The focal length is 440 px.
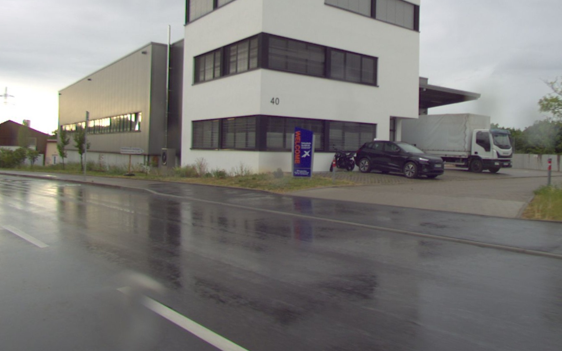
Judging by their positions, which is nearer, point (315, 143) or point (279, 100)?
point (315, 143)

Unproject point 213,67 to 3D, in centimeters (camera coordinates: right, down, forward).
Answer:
(-367, -576, 2415)

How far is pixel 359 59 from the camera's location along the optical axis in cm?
2354

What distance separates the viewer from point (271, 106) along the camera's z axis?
20.3 meters

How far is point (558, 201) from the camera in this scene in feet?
30.9

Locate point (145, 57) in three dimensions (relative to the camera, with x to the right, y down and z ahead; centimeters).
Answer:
(-937, -797, 3098)

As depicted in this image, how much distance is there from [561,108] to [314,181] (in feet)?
29.1

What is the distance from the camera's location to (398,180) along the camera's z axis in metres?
18.6

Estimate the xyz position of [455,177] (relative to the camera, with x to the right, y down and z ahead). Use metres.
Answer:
(8.73, 0.13, 21.35)

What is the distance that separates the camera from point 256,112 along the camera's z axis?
20257mm

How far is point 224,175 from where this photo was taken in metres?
18.7

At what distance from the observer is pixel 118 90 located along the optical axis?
3625cm

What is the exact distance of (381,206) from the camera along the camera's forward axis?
11143 millimetres

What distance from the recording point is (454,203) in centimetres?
1073

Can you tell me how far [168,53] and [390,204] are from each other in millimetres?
23468

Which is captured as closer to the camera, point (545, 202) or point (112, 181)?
point (545, 202)

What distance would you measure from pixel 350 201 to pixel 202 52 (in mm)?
16065

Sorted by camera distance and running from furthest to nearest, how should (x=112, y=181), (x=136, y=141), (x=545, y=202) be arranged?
(x=136, y=141), (x=112, y=181), (x=545, y=202)

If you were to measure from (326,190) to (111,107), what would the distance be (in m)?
28.8

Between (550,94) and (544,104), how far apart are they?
2.07 ft

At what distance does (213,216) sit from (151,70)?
1211cm

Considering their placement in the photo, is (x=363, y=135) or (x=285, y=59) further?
(x=363, y=135)

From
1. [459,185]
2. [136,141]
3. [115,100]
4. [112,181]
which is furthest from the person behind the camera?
[115,100]
